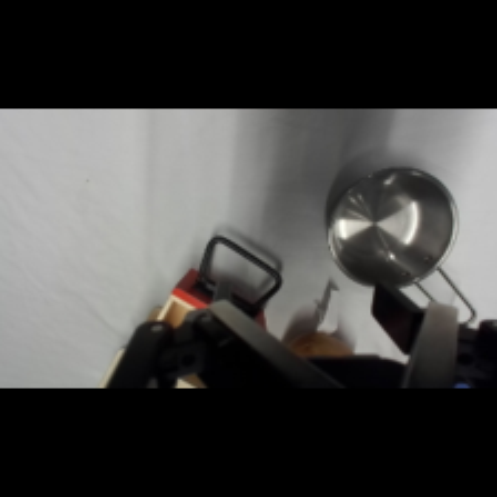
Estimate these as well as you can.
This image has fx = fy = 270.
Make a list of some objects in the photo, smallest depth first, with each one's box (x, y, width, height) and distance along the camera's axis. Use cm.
- brown round object: [288, 333, 65, 24], 32.6 cm
- stainless steel pot: [328, 169, 149, 153], 33.7 cm

